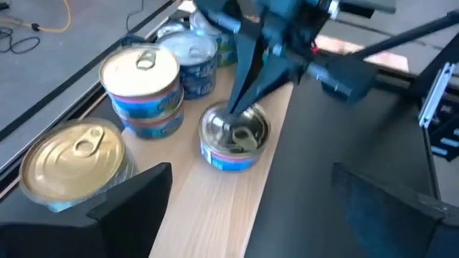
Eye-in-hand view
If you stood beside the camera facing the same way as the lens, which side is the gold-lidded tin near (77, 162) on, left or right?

Left.

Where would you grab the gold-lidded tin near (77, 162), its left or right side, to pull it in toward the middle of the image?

Right.

